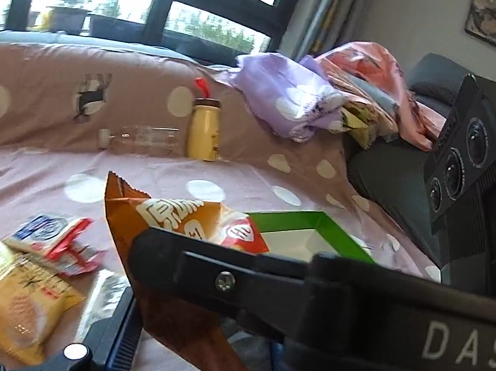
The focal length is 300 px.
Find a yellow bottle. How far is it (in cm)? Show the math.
Pixel: (205, 130)
Endpoints: (188, 129), (218, 131)
Apparent span = √((218 - 188)² + (131 - 129)²) = 30 px
Actual span ≈ 6.7 cm
Depth = focal length · actual span / apparent span = 300 · 6.7 / 30 = 67.0 cm
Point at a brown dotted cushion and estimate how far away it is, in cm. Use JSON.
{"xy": [31, 106], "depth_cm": 47.5}
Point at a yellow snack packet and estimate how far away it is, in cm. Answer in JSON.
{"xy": [16, 306], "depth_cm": 20.1}
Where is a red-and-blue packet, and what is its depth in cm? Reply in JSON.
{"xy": [55, 237], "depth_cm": 27.9}
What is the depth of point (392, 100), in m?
0.70
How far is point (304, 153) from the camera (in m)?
0.81
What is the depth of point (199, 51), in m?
1.29
